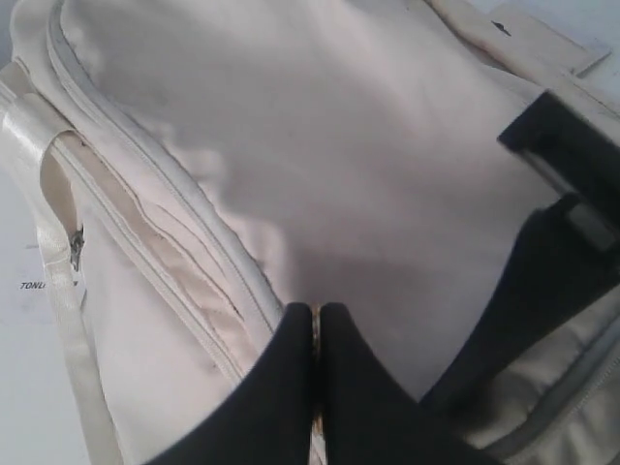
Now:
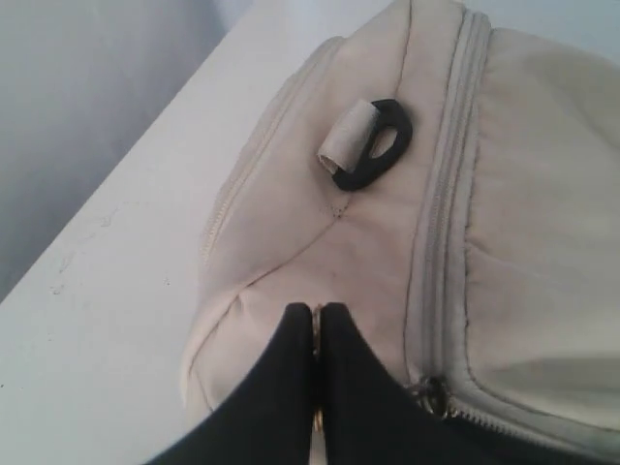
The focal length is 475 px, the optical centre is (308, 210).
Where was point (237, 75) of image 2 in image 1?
out of view
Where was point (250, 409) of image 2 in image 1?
on the gripper
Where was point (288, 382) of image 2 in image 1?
on the gripper
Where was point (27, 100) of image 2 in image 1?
out of view
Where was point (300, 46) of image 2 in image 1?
out of view
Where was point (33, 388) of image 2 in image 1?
out of view
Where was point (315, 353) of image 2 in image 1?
on the gripper
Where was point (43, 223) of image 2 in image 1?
out of view
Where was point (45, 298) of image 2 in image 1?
out of view
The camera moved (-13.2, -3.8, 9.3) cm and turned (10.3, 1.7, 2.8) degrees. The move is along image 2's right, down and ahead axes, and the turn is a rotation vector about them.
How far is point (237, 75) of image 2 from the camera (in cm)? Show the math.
Match in image 1: out of view, so can't triangulate
Depth by eye ≈ 56.6 cm
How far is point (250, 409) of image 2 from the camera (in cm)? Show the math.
Match in image 1: it moves with the camera, so can't triangulate
Depth by eye ≈ 7.3 cm
